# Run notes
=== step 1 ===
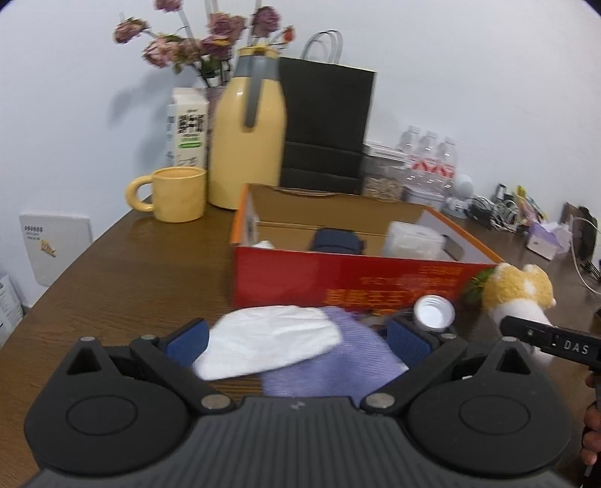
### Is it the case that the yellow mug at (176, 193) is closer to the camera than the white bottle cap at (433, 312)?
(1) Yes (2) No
2

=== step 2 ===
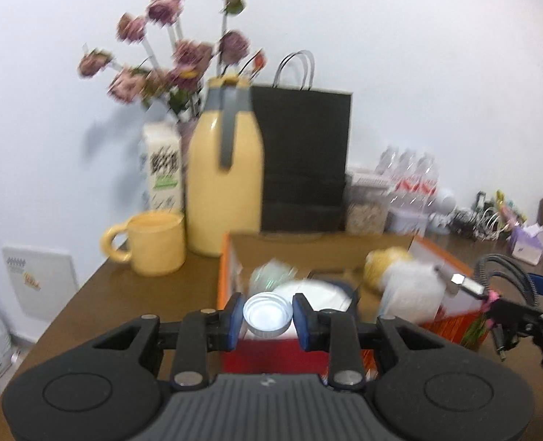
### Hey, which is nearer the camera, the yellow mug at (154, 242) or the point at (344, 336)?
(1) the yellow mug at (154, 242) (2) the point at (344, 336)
2

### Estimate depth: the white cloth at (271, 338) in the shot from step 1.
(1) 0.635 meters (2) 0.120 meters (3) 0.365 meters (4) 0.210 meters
4

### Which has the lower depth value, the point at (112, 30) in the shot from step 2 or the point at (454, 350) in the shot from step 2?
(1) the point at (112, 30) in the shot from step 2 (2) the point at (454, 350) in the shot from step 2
2

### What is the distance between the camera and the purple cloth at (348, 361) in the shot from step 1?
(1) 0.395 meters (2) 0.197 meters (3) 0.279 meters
2

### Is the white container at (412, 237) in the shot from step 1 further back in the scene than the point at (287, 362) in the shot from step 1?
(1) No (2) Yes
2

